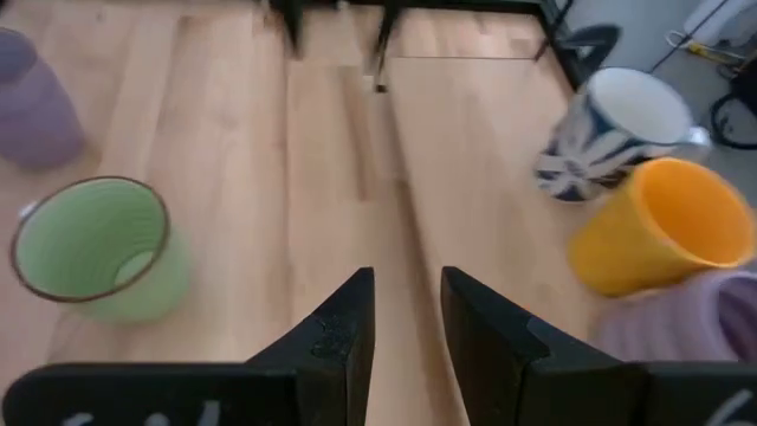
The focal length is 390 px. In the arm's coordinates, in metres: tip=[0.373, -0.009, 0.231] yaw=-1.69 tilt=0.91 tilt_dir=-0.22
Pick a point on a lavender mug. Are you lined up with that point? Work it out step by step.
Lavender mug: pixel (692, 323)
Where the gripper would land if lowered vertically: (350, 391)
Gap right in the picture ~ 0.194 m
Gap up in the picture ~ 0.023 m
Picture right, in the arm's axes = (cos(yaw), sin(yaw)) = (cos(-1.69), sin(-1.69)) = (-0.119, -0.993)
Picture up, in the arm's axes = (-sin(yaw), cos(yaw)) = (0.993, -0.119)
Move = gap right * picture right + gap up * picture up = 0.194 * (-0.119, -0.993) + 0.023 * (0.993, -0.119) = (0.000, -0.195) m
Target = tip + move = (0.373, -0.009) + (0.000, -0.195) = (0.373, -0.204) m
Length of the move = sqrt(0.000**2 + (-0.195)**2) = 0.195 m
Lined up (within 0.02 m)? 0.195 >= 0.02, so no
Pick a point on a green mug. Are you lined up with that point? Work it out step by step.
Green mug: pixel (98, 253)
Where the gripper would land if lowered vertically: (350, 391)
Gap right in the picture ~ -0.201 m
Gap up in the picture ~ 0.086 m
Picture right, in the arm's axes = (cos(yaw), sin(yaw)) = (cos(-1.69), sin(-1.69)) = (-0.119, -0.993)
Picture up, in the arm's axes = (-sin(yaw), cos(yaw)) = (0.993, -0.119)
Move = gap right * picture right + gap up * picture up = -0.201 * (-0.119, -0.993) + 0.086 * (0.993, -0.119) = (0.109, 0.189) m
Target = tip + move = (0.373, -0.009) + (0.109, 0.189) = (0.482, 0.180) m
Length of the move = sqrt(0.109**2 + 0.189**2) = 0.218 m
Lined up (within 0.02 m)? 0.218 >= 0.02, so no
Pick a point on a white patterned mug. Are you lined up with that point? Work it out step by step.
White patterned mug: pixel (627, 123)
Where the gripper would land if lowered vertically: (350, 391)
Gap right in the picture ~ 0.192 m
Gap up in the picture ~ 0.170 m
Picture right, in the arm's axes = (cos(yaw), sin(yaw)) = (cos(-1.69), sin(-1.69)) = (-0.119, -0.993)
Picture up, in the arm's axes = (-sin(yaw), cos(yaw)) = (0.993, -0.119)
Move = gap right * picture right + gap up * picture up = 0.192 * (-0.119, -0.993) + 0.170 * (0.993, -0.119) = (0.146, -0.211) m
Target = tip + move = (0.373, -0.009) + (0.146, -0.211) = (0.519, -0.220) m
Length of the move = sqrt(0.146**2 + (-0.211)**2) = 0.257 m
Lined up (within 0.02 m)? 0.257 >= 0.02, so no
